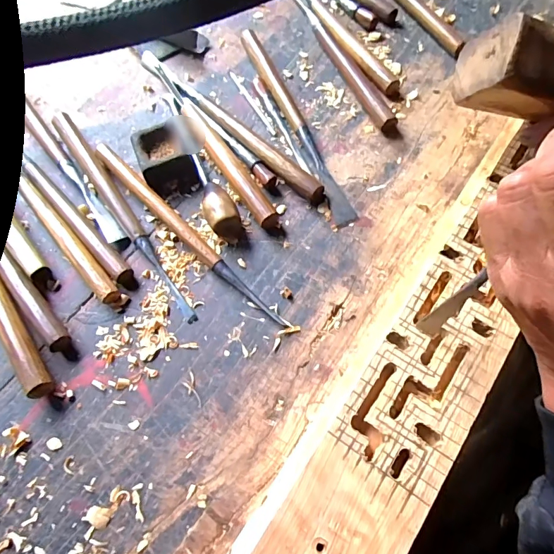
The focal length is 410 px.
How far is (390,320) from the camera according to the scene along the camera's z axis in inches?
11.31

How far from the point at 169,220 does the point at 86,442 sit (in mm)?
182

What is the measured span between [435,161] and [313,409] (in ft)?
0.811

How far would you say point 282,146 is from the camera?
394 mm

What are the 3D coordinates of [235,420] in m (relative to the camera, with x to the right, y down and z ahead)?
(-0.030, 0.102, 0.292)

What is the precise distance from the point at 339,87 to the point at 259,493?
37.7cm

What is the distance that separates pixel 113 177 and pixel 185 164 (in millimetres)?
67

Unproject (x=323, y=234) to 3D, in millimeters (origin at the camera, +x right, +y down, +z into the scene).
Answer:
(39, -36, 351)

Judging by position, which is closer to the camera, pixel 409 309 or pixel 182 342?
pixel 409 309

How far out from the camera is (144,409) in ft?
0.986

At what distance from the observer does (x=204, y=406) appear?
298 millimetres

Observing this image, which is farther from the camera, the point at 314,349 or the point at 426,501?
the point at 314,349

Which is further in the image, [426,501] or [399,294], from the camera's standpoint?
[399,294]

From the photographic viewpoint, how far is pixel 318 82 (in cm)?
42.7

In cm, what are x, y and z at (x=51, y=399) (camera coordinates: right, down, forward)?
(-16.8, 9.2, 30.7)

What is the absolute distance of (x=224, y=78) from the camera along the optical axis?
17.16 inches

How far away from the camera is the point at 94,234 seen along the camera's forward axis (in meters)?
0.352

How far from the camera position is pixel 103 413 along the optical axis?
301mm

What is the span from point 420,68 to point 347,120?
103 millimetres

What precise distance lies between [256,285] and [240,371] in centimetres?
7.0

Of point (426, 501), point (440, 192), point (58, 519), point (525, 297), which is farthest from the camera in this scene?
point (440, 192)

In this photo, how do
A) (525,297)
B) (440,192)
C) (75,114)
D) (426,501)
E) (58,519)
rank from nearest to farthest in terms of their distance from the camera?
(525,297)
(426,501)
(58,519)
(440,192)
(75,114)

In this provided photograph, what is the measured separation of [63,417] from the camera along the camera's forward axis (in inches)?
11.86
